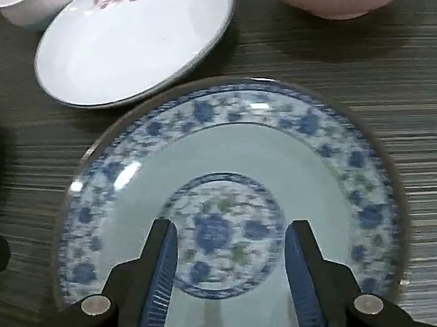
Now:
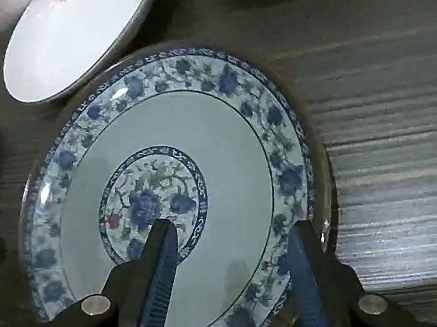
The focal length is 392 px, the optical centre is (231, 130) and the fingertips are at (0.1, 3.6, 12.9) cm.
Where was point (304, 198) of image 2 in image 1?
[387, 232]
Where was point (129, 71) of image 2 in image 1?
[200, 95]
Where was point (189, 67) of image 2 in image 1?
[268, 103]
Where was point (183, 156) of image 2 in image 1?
[257, 185]
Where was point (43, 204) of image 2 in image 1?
[83, 214]
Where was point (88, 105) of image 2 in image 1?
[148, 121]
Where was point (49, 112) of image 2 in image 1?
[81, 118]
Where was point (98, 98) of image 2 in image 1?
[161, 116]
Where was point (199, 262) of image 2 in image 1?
[276, 287]
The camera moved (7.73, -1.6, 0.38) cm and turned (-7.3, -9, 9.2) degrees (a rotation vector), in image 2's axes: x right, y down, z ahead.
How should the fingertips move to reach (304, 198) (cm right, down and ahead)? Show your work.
In image 1: (387, 232)
Lens distortion: too large to triangulate
Depth by eye ~ 16.3 cm
Right of the camera = (x - centre x) * depth / focal length = (304 - 231) * 16.3 / 392 = 3.0 cm
Down from the camera = (y - centre y) * depth / focal length = (198 - 130) * 16.3 / 392 = 2.8 cm
From the fingertips = (right, down, depth) - fingertips = (3.0, 2.8, 16.3) - (0.1, 3.6, 12.9) = (2.9, -0.8, 3.4) cm
If I closed now, would that point be between the fingertips? no
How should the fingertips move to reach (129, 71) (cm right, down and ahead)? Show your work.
In image 1: (200, 95)
Lens distortion: small
Without the rotation = (200, 95) rotated by (7.3, 9, -9.2) degrees = (252, 45)
Parallax in x = 252 - 129 = 123 px
Pixels from centre = 252 - 231 = 21 px
Depth = (focal length * move right - pixels from centre * move ahead) / parallax = (392 * 7.73 - 21 * 0.38) / 123 = (3030.16 - 7.98) / 123 = 3022.18 / 123 = 24.6 cm
Right of the camera ~ -6.6 cm
Down from the camera ~ -3.8 cm
From the fingertips = (right, down, depth) - fingertips = (-6.6, -3.8, 24.6) - (0.1, 3.6, 12.9) = (-6.7, -7.4, 11.7) cm
If I closed now, would that point be between the fingertips? no
